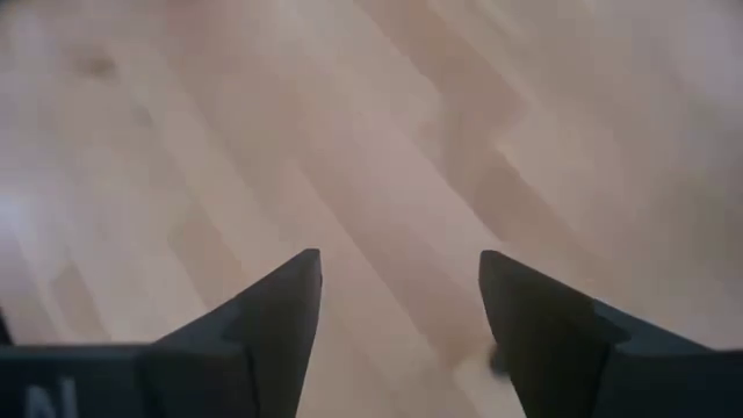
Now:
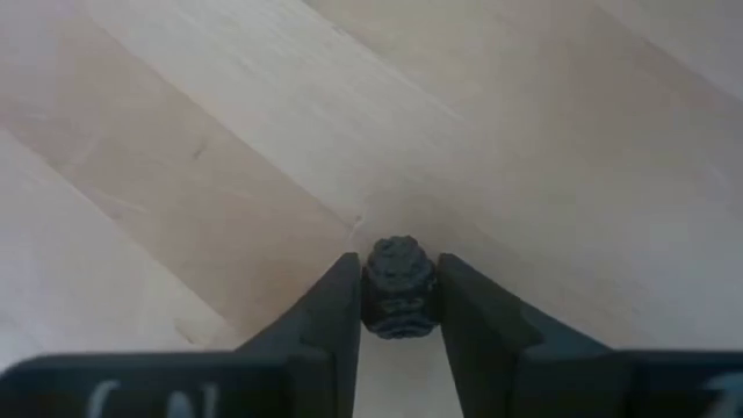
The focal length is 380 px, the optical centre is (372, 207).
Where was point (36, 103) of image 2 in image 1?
[385, 256]
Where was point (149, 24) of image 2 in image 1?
[437, 240]
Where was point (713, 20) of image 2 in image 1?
[651, 301]
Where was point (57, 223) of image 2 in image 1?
[382, 304]
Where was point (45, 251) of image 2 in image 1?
[375, 314]
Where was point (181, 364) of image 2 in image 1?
on the gripper
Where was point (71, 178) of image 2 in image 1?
[392, 289]
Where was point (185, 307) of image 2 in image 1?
[428, 351]
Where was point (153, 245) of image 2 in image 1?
[420, 324]
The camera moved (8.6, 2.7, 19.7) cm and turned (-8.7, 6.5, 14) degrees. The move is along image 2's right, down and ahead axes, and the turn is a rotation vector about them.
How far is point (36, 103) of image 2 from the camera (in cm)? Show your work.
Match in image 1: (385, 256)
Lens distortion: small
With the camera's turn undone = (385, 256) rotated by (8.7, -6.5, -14) degrees = (347, 199)
Disparity in x = 347 − 36 = 311 px
Pixels from centre = 347 − 372 = -25 px
Depth = (focal length × move right − pixels from centre × move ahead) / disparity = (380 × 8.6 − (-25) × 19.7) / 311 = (3268 − (-492.5)) / 311 = 3760.5 / 311 = 12.1 cm
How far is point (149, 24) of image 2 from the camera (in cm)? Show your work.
Match in image 1: (437, 240)
Lens distortion: small
With the camera's turn undone = (437, 240) rotated by (8.7, -6.5, -14) degrees = (393, 171)
Disparity in x = 393 − 149 = 244 px
Pixels from centre = 393 − 372 = 21 px
Depth = (focal length × move right − pixels from centre × move ahead) / disparity = (380 × 8.6 − 21 × 19.7) / 244 = (3268 − 413.7) / 244 = 2854.3 / 244 = 11.7 cm
